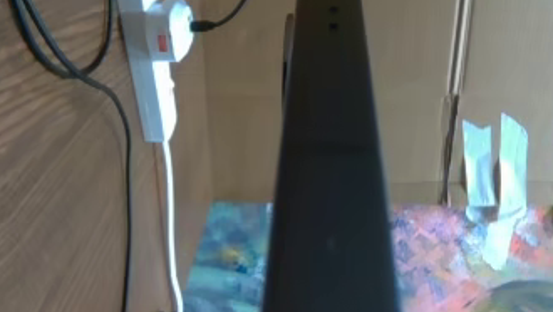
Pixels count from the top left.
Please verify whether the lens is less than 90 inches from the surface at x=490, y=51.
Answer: yep
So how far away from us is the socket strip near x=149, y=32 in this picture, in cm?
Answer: 50.7 centimetres
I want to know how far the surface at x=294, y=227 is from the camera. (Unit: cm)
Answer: 7.1 centimetres
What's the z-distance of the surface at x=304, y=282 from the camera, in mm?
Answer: 65 millimetres
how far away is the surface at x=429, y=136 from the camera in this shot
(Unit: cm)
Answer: 101.0 centimetres
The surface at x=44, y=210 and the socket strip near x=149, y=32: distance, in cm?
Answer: 21.0 centimetres
